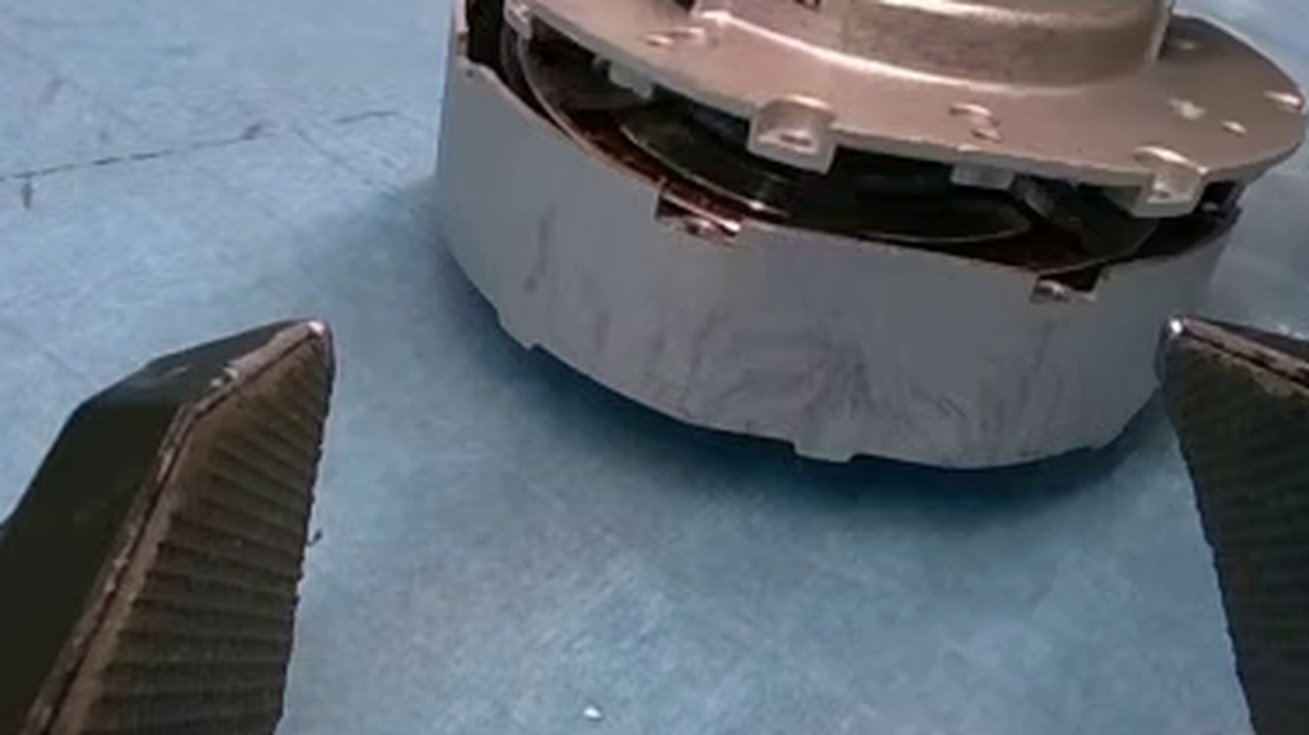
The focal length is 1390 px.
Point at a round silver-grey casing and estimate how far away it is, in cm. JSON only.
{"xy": [775, 320], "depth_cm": 13.3}
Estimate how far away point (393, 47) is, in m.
0.23
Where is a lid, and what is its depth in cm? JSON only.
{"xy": [915, 22], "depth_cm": 13.3}
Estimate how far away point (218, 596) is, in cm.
8.4
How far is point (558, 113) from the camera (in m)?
0.14
